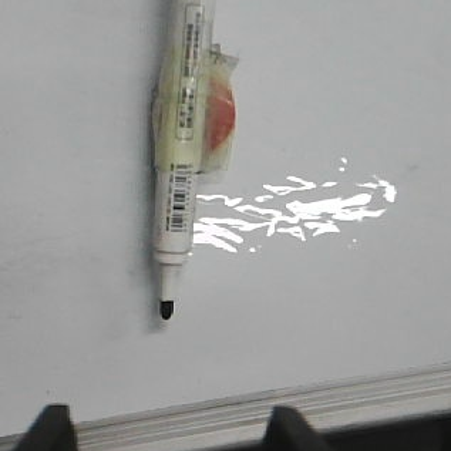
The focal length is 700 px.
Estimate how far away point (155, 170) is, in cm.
25.1
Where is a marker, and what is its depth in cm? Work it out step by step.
Position in the image: (181, 100)
Opposite edges: (154, 128), (205, 132)
Size in the image = √((205 − 154)² + (132 − 128)²) = 51 px
Actual size ≈ 1.8 cm
Distance from the camera = focal length × actual size ÷ size in the image = 700 × 1.8 ÷ 51 = 24.7 cm
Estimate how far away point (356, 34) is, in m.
0.266
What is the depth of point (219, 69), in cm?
25.2
